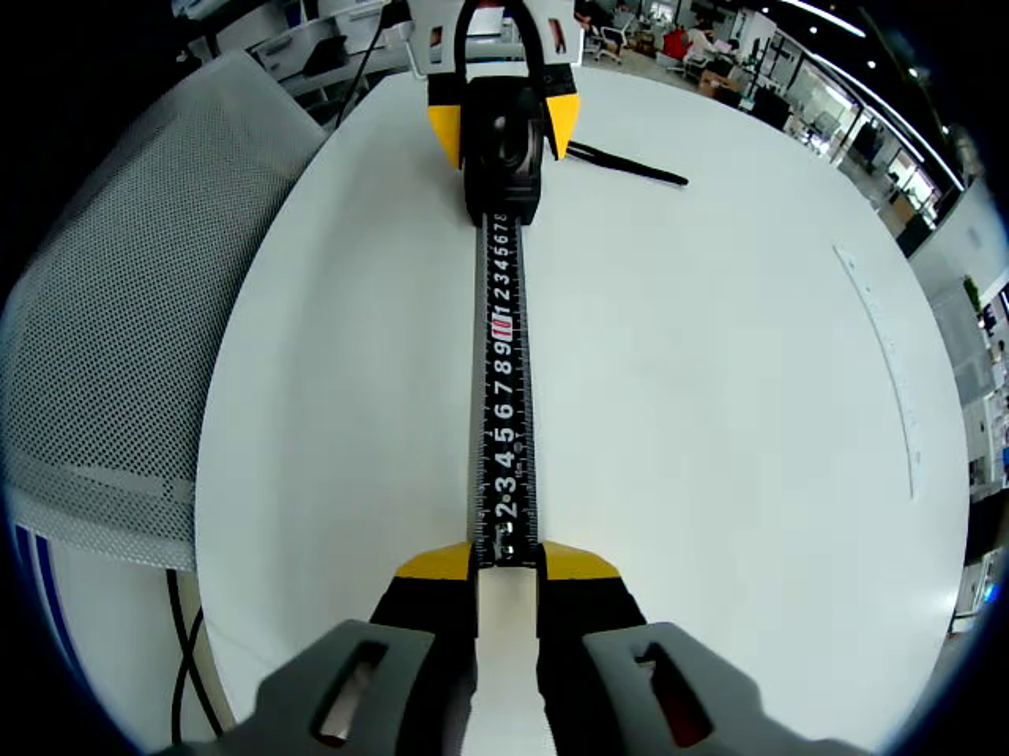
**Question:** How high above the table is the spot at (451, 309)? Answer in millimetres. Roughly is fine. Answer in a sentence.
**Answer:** It's 0 mm up.

